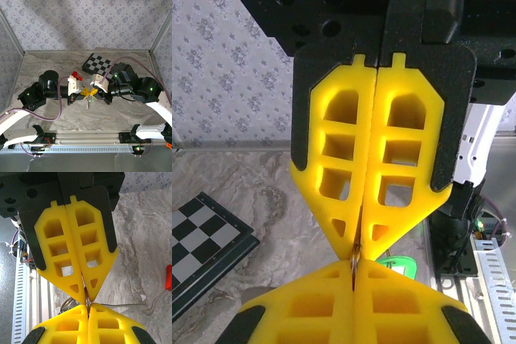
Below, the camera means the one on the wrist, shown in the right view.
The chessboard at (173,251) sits 504 mm from the camera.
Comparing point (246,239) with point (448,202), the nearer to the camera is point (448,202).
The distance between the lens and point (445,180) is 80 mm.
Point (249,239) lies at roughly 529 mm from the camera.
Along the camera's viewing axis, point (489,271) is 465 mm out.
